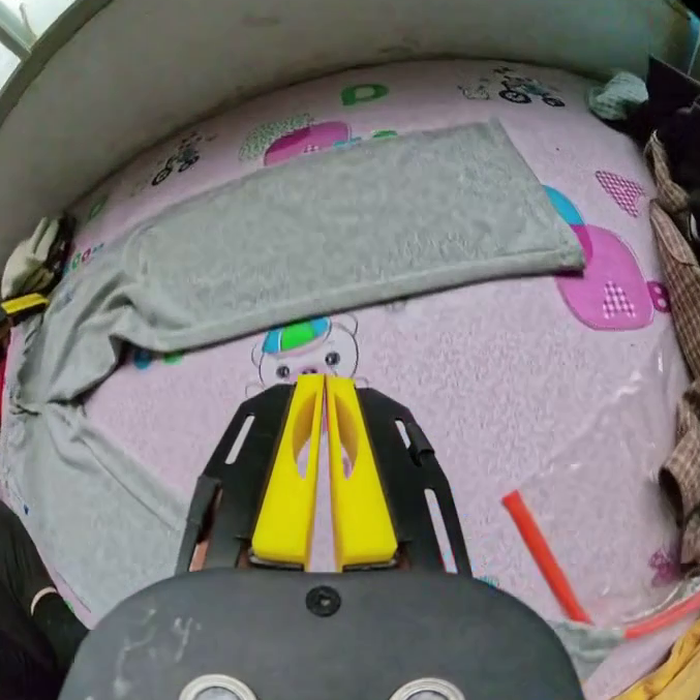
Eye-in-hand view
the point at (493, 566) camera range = 18 cm.
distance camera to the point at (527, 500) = 19 cm.
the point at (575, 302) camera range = 23 cm.
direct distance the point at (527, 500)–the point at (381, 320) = 20 cm.
